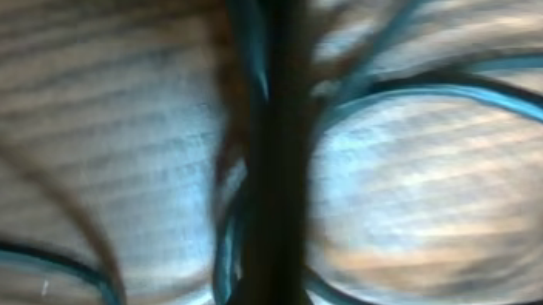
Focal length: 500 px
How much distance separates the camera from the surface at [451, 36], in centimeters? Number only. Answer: 9.8
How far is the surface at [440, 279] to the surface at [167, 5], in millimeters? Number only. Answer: 111
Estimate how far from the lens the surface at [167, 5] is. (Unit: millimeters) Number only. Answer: 88
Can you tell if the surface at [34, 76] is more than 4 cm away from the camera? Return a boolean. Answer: True
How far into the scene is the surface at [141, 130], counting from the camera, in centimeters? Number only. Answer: 10.4
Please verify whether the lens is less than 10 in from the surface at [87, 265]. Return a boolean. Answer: True
